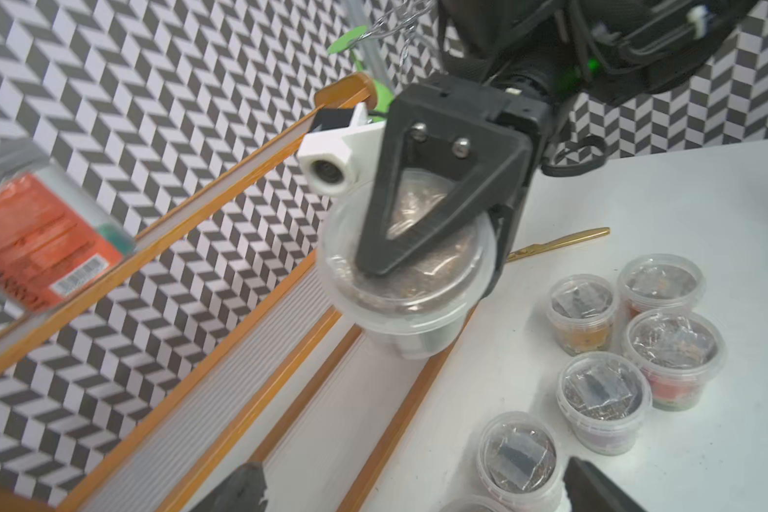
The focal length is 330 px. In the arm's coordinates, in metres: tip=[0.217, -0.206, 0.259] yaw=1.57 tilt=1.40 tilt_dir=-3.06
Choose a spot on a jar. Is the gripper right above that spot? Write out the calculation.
Jar: at (16, 232)
Spot straight below the gripper: below the picture
Gap right in the picture ≈ -0.220 m
Gap up in the picture ≈ 0.139 m
Picture right, in the arm's axes = (cos(yaw), sin(yaw)) = (cos(1.57), sin(1.57)) = (0.001, 1.000)
Picture up, in the arm's axes = (-sin(yaw), cos(yaw)) = (-1.000, 0.001)
Move = gap right × picture right + gap up × picture up = -0.220 × (0.001, 1.000) + 0.139 × (-1.000, 0.001) = (-0.139, -0.220) m
Target = tip + move = (0.217, -0.206) + (-0.139, -0.220) = (0.078, -0.426) m
Distance to move = √((-0.139)² + (-0.220)²) = 0.260 m
Lined up (within 0.02 m)? 0.260 ≥ 0.02, so no
